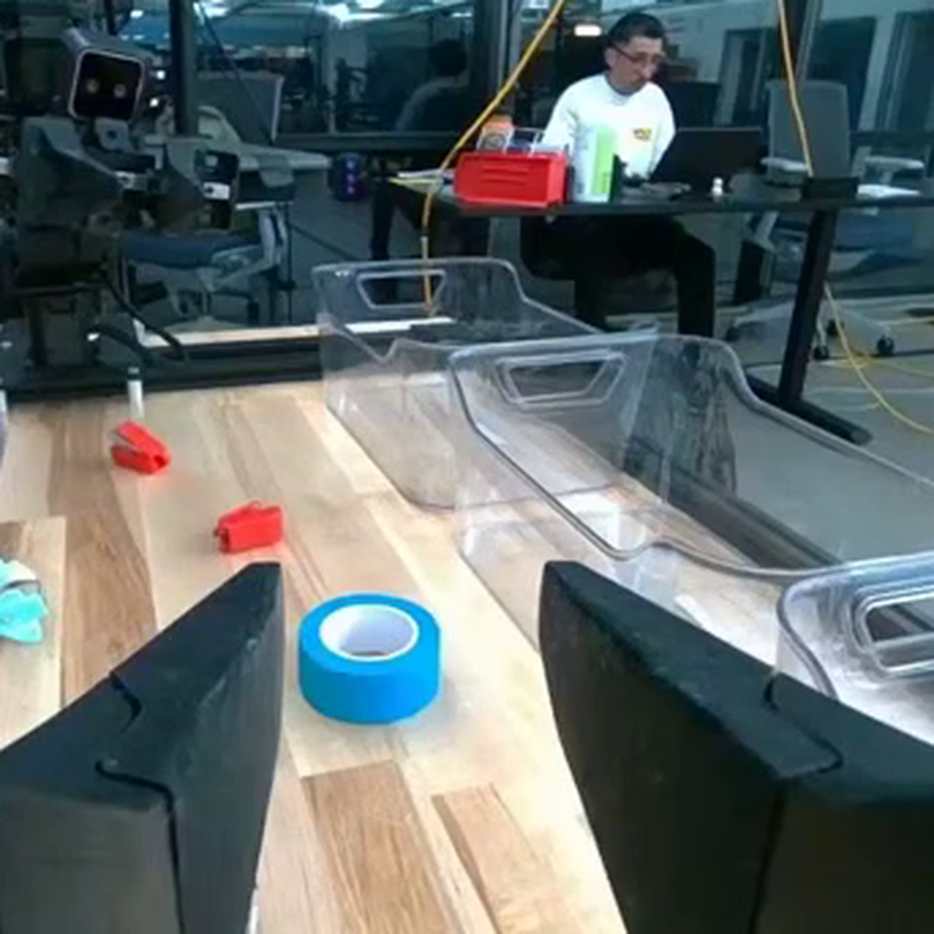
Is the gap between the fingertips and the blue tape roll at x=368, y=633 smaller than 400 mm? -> Yes
